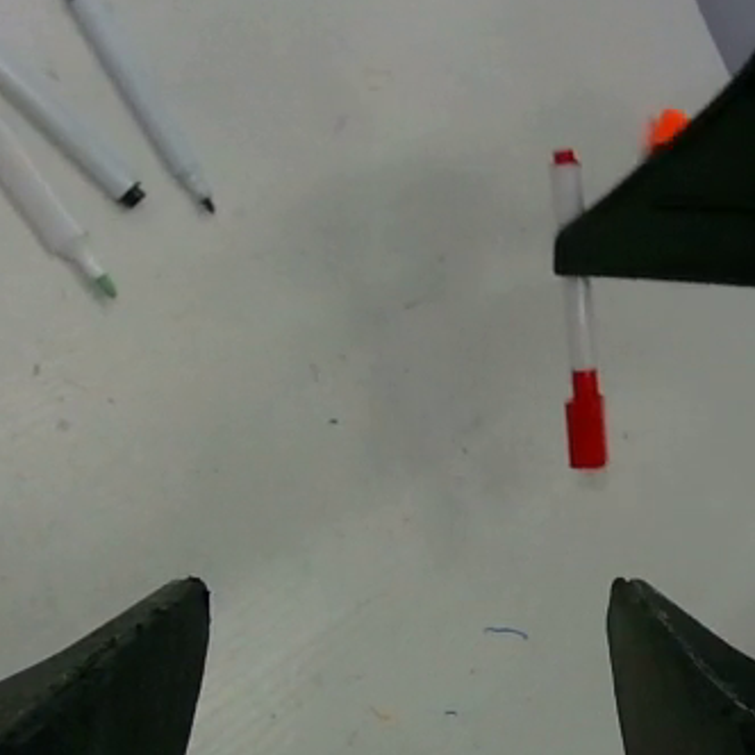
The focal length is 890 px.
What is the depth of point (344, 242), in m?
0.364
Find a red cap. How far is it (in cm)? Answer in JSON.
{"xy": [583, 412], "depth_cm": 29.8}
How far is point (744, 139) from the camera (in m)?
0.258
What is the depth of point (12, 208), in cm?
27.6
